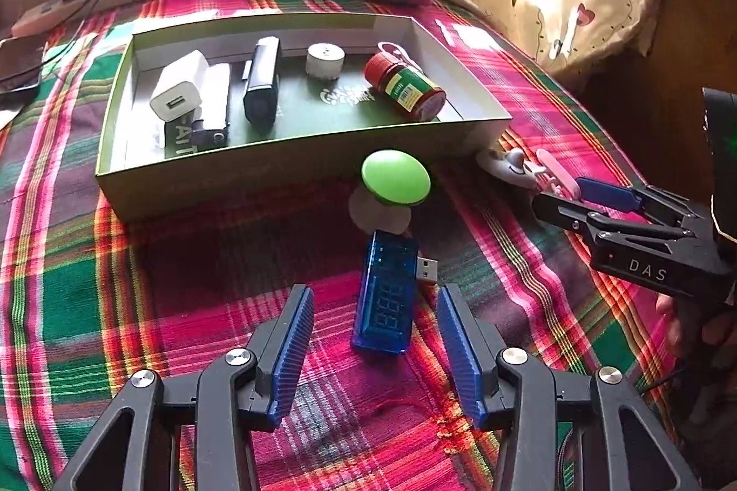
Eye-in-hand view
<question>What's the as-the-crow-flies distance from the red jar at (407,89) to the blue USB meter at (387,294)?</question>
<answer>Looks like 13.5cm.</answer>
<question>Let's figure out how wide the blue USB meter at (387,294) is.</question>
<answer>2.3cm wide.</answer>
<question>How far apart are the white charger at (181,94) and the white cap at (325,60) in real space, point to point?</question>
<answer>Best guess: 10.4cm.</answer>
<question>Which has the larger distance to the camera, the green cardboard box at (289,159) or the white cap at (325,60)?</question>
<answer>the white cap</answer>
